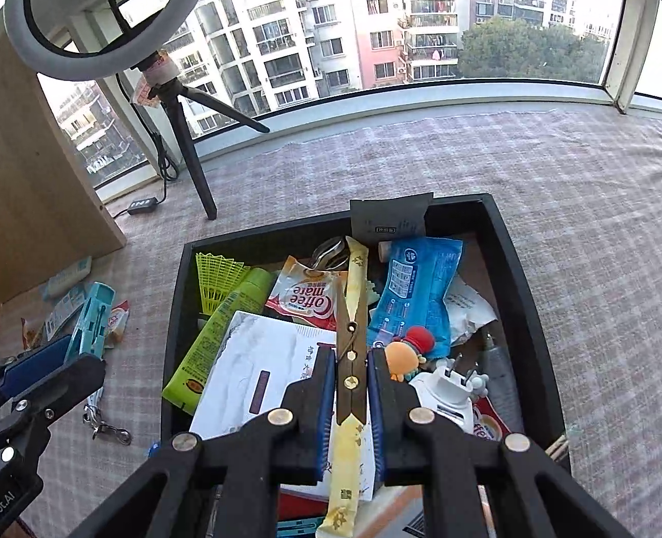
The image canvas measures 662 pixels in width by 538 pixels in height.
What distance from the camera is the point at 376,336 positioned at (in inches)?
9.05

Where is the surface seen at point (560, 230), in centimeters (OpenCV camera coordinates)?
(25.8, -4.4, 28.5)

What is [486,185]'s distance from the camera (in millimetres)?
334

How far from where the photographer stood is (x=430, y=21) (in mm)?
341

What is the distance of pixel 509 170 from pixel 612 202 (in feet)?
0.529

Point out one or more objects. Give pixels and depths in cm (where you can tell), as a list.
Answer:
- blue pouch (417, 286): 25.3 cm
- green tube (219, 337)
- wooden clothespin (351, 343): 12.0 cm
- creamer sachet (306, 299): 26.8 cm

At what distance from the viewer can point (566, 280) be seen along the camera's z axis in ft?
0.841

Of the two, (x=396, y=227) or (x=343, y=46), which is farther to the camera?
(x=343, y=46)

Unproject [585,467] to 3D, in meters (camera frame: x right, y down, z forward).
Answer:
(0.221, 0.175, 0.164)

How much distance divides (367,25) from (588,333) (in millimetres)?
476

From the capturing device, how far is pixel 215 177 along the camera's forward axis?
0.437 metres

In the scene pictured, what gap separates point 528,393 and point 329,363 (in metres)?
0.190

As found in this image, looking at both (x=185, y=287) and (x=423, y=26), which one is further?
(x=423, y=26)

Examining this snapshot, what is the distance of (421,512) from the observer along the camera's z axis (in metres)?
0.120

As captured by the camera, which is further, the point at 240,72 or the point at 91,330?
the point at 240,72

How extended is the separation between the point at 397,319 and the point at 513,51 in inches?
19.50

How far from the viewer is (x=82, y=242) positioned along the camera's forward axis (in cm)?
38.7

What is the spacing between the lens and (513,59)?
1.247 ft
